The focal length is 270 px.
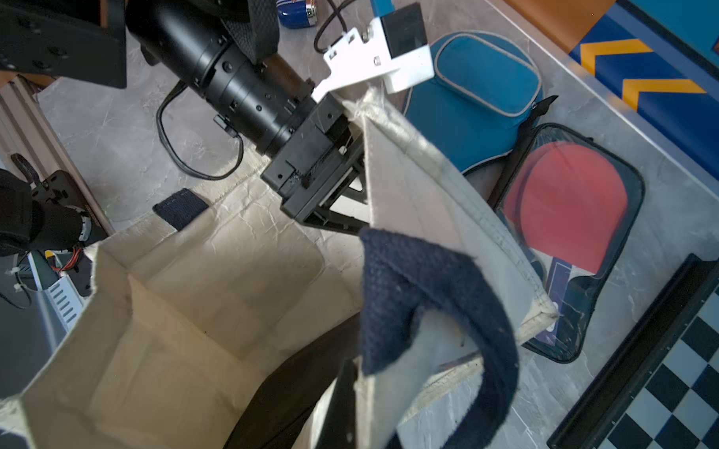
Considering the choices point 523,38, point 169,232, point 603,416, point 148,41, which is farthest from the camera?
point 523,38

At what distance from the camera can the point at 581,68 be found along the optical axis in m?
0.442

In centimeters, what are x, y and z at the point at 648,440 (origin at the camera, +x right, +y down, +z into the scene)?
(32.8, 22.8, 30.4)

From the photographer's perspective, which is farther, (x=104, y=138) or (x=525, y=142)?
(x=104, y=138)

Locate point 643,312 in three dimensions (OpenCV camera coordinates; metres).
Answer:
(0.388, 0.112, 0.364)

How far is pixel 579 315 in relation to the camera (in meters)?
0.346

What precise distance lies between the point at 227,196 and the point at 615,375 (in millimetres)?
488

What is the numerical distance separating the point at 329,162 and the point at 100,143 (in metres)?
0.526

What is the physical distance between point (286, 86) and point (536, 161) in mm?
356

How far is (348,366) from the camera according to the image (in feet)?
0.284

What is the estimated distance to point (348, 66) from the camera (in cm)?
18.9

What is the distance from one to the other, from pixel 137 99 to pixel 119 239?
41.8cm

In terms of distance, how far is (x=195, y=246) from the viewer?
208mm

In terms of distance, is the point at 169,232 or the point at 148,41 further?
the point at 169,232

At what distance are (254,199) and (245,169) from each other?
0.026 meters

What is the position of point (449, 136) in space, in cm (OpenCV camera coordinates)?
(13.1, -12.0, 38.6)

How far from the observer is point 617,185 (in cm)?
36.8

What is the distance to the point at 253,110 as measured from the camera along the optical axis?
17.1 centimetres

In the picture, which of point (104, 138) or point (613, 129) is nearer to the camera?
point (613, 129)

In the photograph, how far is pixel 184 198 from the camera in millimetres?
200

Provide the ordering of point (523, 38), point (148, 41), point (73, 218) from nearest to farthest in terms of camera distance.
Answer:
point (148, 41) < point (73, 218) < point (523, 38)

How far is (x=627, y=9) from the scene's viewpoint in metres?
0.369

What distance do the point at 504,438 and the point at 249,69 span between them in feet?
1.535
